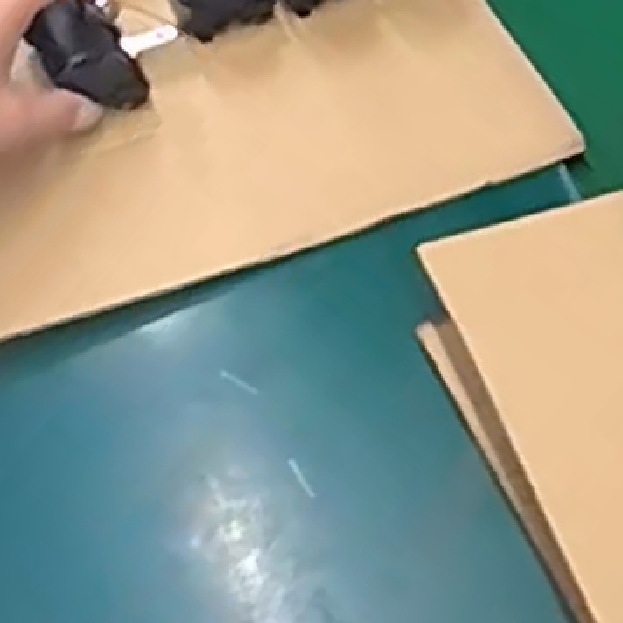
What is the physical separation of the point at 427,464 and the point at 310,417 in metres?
0.055

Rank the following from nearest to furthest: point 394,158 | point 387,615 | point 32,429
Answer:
point 387,615, point 32,429, point 394,158

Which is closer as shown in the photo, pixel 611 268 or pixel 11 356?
pixel 611 268

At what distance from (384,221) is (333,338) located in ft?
0.237

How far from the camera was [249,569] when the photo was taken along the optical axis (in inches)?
19.58

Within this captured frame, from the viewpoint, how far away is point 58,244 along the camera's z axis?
57.2cm

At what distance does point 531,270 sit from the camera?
1.632 feet

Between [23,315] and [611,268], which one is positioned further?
[23,315]

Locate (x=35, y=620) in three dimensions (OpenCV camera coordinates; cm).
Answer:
(-10.8, 12.0, 49.0)

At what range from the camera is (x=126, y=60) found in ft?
1.980

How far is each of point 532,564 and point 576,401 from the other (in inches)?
2.50

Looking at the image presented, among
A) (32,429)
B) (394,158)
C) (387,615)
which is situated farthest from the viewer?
(394,158)

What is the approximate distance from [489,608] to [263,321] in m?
0.159

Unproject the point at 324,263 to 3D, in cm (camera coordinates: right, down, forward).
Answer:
(0.6, -2.2, 56.8)

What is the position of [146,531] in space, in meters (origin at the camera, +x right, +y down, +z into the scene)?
(-0.068, 0.089, 0.509)

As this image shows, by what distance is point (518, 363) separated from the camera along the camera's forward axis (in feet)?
1.599

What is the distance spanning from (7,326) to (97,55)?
0.141 metres

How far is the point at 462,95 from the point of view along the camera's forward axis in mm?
607

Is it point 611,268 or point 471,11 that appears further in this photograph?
point 471,11

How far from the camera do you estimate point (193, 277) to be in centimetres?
56.5

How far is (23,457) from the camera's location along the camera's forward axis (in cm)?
52.2

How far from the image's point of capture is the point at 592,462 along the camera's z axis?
467 mm

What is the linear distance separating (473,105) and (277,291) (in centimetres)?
14.0
